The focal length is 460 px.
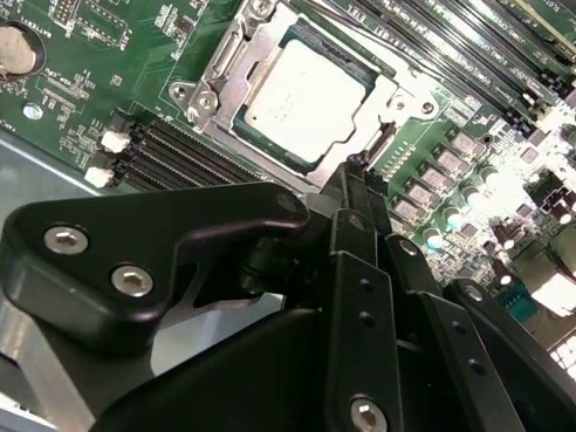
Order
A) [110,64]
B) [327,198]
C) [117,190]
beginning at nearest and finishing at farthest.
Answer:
[327,198], [110,64], [117,190]

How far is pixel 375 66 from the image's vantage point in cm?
19.1

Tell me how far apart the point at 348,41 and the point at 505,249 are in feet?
0.435

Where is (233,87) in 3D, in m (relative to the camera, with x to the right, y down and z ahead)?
(-0.023, -0.054, 0.197)

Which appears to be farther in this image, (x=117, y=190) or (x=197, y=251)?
(x=117, y=190)

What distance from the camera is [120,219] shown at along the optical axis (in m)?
0.083

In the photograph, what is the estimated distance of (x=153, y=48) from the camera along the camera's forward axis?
0.200m

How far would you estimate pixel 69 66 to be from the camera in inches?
8.15

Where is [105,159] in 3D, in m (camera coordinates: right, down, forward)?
(-0.079, -0.024, 0.207)

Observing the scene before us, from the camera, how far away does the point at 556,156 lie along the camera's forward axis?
206 mm

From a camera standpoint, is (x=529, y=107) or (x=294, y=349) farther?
(x=529, y=107)

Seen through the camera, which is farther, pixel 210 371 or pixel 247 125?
pixel 247 125

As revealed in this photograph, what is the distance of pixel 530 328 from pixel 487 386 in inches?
7.22

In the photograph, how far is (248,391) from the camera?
6.8 centimetres

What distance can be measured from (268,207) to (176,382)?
0.050m

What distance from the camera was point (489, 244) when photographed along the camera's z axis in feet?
0.755

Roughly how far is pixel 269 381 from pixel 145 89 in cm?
17.0

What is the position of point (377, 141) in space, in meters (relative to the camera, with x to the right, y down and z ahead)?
(0.040, -0.034, 0.206)

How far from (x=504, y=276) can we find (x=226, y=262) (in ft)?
0.566

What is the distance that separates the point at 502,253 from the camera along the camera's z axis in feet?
0.765

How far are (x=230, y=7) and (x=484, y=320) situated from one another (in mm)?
154

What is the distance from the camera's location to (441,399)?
78 mm

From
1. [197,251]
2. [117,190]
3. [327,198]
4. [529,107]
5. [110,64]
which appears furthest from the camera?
[117,190]
